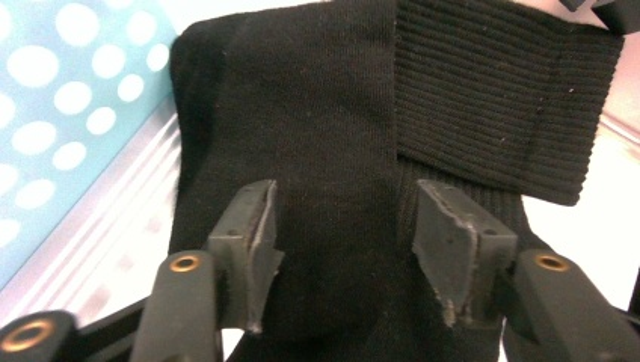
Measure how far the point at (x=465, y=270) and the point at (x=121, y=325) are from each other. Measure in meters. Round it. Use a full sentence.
As the crow flies, the point at (x=465, y=270) to the point at (x=121, y=325) is 0.07 meters.
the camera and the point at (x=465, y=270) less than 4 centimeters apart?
No.
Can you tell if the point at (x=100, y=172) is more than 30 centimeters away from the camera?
No.
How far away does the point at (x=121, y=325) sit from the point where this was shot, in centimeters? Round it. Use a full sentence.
The point at (x=121, y=325) has a depth from the camera of 6 centimeters.
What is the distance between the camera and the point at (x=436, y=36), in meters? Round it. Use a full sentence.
The camera is separated from the point at (x=436, y=36) by 0.14 meters.
